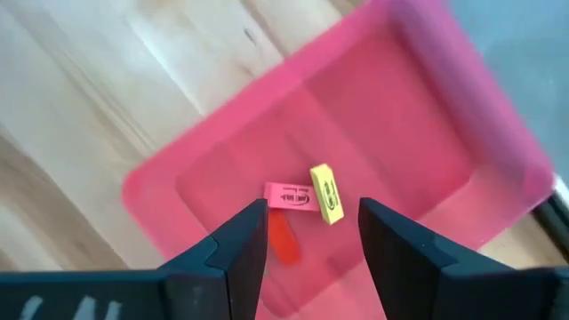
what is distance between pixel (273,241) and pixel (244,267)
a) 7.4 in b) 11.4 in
a)
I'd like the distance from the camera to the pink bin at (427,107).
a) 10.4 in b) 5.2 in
a)
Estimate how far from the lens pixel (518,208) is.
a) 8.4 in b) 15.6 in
a)
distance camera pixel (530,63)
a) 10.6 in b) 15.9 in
a)
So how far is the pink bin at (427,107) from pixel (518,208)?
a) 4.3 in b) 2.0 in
a)
